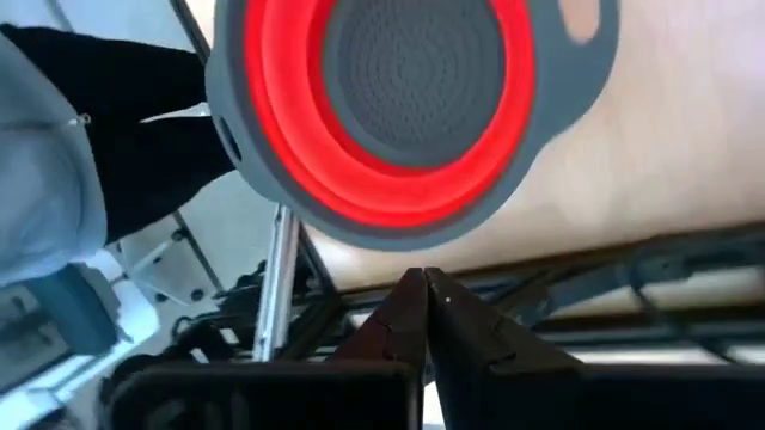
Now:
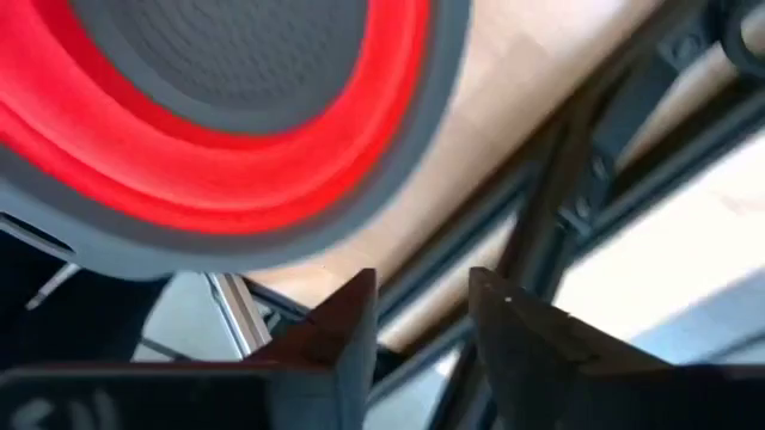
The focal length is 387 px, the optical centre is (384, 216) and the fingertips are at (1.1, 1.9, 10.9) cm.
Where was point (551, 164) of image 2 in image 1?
[523, 285]
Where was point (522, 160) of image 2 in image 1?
[511, 272]
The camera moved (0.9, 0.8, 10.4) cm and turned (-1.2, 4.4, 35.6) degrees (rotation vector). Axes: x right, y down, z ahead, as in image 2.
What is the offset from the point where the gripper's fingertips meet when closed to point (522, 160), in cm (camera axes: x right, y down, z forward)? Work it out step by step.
Match in image 1: (511, 272)
Lens distortion: small
Without the rotation = (511, 272) rotated by (1.2, -4.4, -35.6) degrees = (487, 190)
Shift in x = 487 - 522 = -35 px
Pixels from centre = 487 - 384 = 103 px
Depth = (focal length * move right - pixels from centre * move ahead) / shift = (387 * 0.9 - 103 * 10.4) / (-35) = (348.3 - 1071.2) / (-35) = -722.9 / (-35) = 20.7 cm
Right of the camera = (x - centre x) * depth / focal length = (522 - 384) * 20.7 / 387 = 7.4 cm
Down from the camera = (y - centre y) * depth / focal length = (160 - 216) * 20.7 / 387 = -3.0 cm
From the fingertips = (right, down, depth) - fingertips = (7.4, -3.0, 20.7) - (1.1, 1.9, 10.9) = (6.3, -4.9, 9.8) cm
Between the fingers? no
